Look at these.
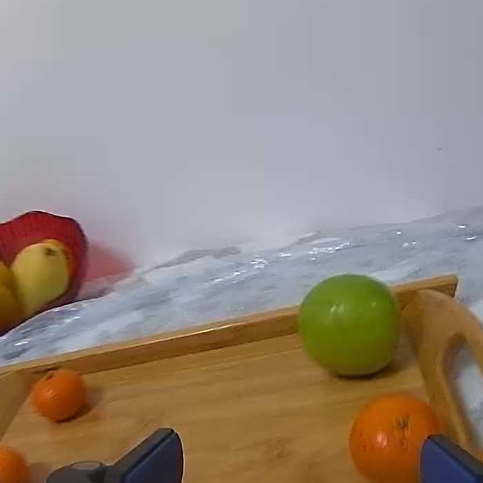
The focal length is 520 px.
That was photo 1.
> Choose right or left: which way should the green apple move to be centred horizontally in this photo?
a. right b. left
b
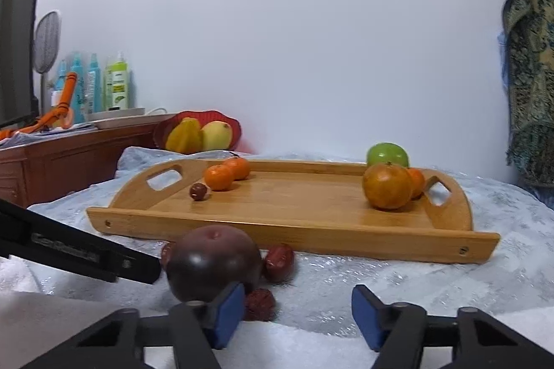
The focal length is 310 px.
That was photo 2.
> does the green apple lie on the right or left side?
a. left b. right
b
